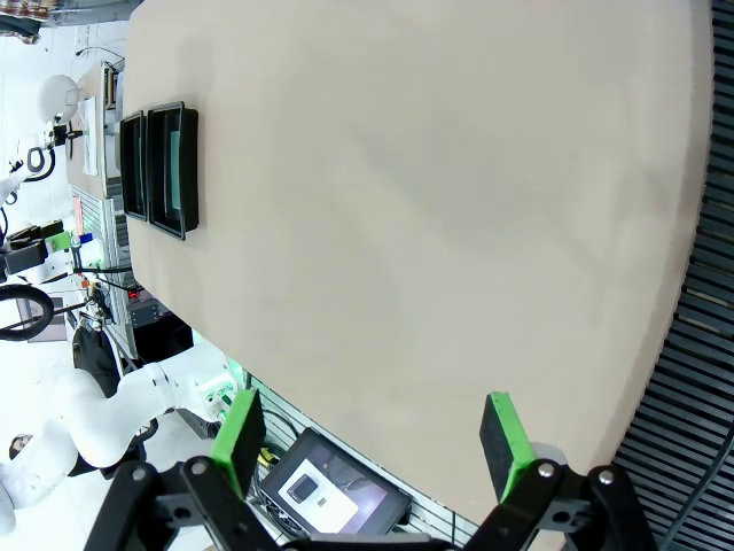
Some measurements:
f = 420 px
Give me the depth of the trays seen at (162, 167). Give it in mm. Return JSON.
=> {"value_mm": 586}
Okay, how far behind the spot at pixel (371, 349) does the spot at pixel (192, 164) sit? Give it in mm. Return JSON.
=> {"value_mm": 136}
Straight-line distance, the spot at pixel (107, 332) to the spot at pixel (546, 139)? Give it in mm. Return JSON.
=> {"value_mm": 2065}
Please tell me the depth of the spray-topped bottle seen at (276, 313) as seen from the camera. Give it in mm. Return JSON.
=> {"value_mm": null}
